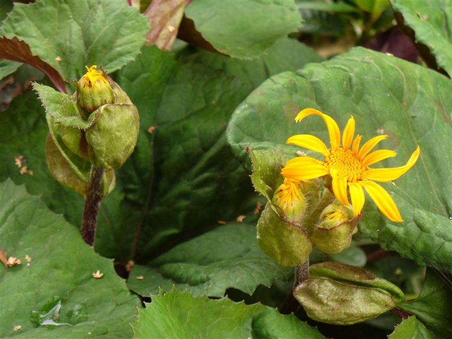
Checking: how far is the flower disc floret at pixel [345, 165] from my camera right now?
41.5 centimeters.
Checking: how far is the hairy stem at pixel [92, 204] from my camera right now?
48.4 centimeters.
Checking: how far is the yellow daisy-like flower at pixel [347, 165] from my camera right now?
41.6 centimeters.
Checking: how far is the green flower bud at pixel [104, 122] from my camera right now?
42.3 centimeters.
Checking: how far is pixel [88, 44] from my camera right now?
49.2 centimeters.
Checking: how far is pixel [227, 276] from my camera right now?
47.5 centimeters.
